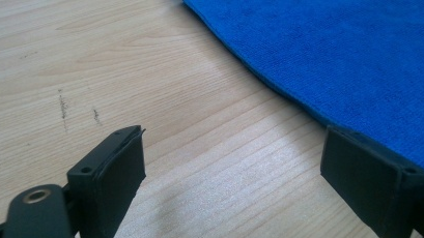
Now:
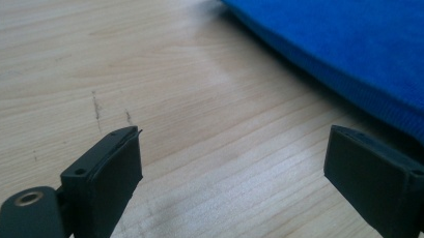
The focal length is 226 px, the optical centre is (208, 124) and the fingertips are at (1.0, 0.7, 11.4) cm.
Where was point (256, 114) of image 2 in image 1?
[228, 105]
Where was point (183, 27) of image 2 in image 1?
[155, 17]
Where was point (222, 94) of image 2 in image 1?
[193, 86]
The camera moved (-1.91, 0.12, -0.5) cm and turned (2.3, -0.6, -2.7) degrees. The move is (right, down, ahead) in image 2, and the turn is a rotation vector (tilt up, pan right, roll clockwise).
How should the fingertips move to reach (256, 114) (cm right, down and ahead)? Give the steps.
Same point in image 1: (228, 105)
Lens distortion: small
With the camera's turn undone = (228, 105) rotated by (-2.3, 0.6, 2.7) degrees = (231, 115)
Disparity in x = 231 - 256 = -25 px
Pixels from centre = 231 - 208 = 23 px
Depth = (focal length * move right - pixels from centre * move ahead) / disparity = (226 * (-1.91) - 23 * (-0.5)) / (-25) = (-431.66 - (-11.5)) / (-25) = -420.16 / (-25) = 16.8 cm
Right of the camera = (x - centre x) * depth / focal length = (256 - 208) * 16.8 / 226 = 3.6 cm
Down from the camera = (y - centre y) * depth / focal length = (114 - 124) * 16.8 / 226 = -0.7 cm
From the fingertips = (right, down, depth) - fingertips = (3.6, -0.7, 16.8) - (1.0, 0.7, 11.4) = (2.6, -1.4, 5.4) cm
Between the fingers? no
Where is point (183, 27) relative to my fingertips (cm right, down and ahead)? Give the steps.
Same point in image 1: (155, 17)
Lens distortion: small
With the camera's turn undone = (155, 17) rotated by (-2.3, 0.6, 2.7) degrees = (163, 26)
Disparity in x = 163 - 183 = -20 px
Pixels from centre = 163 - 208 = -45 px
Depth = (focal length * move right - pixels from centre * move ahead) / disparity = (226 * (-1.91) - (-45) * (-0.5)) / (-20) = (-431.66 - 22.5) / (-20) = -454.16 / (-20) = 22.7 cm
Right of the camera = (x - centre x) * depth / focal length = (183 - 208) * 22.7 / 226 = -2.5 cm
Down from the camera = (y - centre y) * depth / focal length = (27 - 124) * 22.7 / 226 = -9.7 cm
From the fingertips = (right, down, depth) - fingertips = (-2.5, -9.7, 22.7) - (1.0, 0.7, 11.4) = (-3.5, -10.4, 11.3) cm
Between the fingers? no
